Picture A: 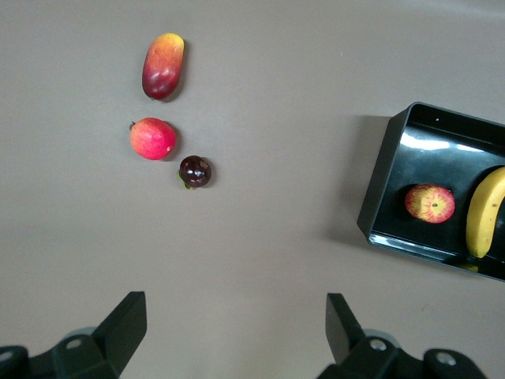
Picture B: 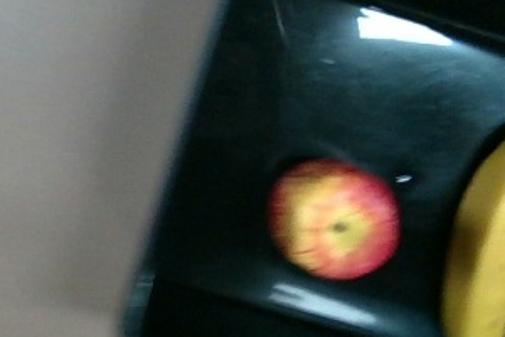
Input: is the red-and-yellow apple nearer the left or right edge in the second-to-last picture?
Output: right
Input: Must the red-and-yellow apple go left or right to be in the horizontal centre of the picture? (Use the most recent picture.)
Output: left
